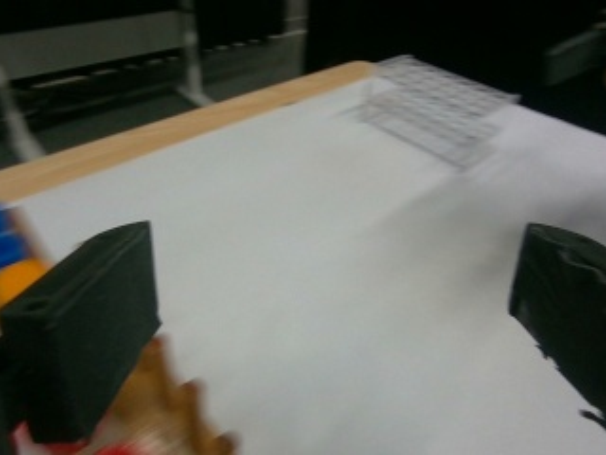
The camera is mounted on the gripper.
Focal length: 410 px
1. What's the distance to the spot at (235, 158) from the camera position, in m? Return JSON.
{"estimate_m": 0.462}
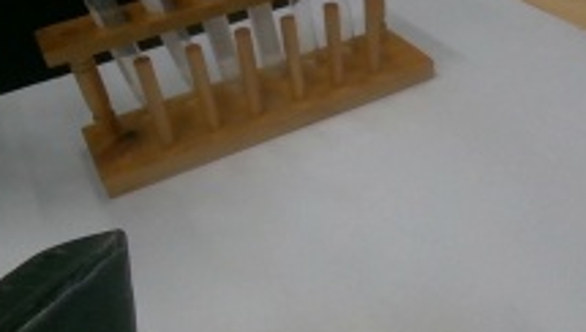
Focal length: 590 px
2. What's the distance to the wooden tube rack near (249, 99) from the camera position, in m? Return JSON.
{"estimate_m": 0.397}
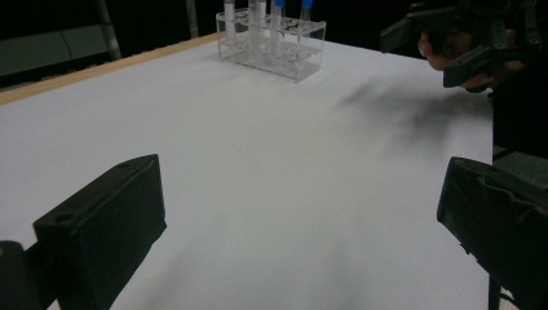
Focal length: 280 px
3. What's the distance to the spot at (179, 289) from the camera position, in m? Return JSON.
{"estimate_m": 0.164}
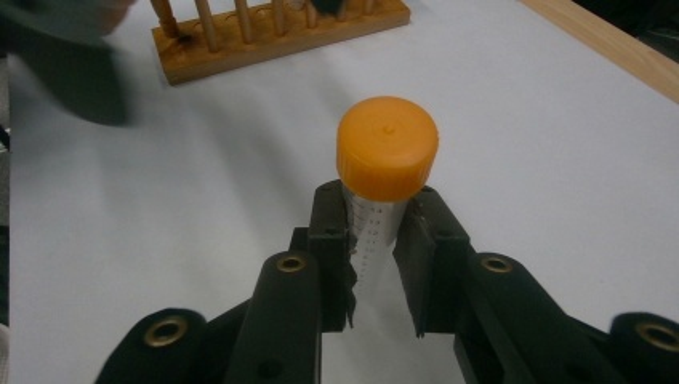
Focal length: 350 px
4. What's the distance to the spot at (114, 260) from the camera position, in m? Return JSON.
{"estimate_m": 0.208}
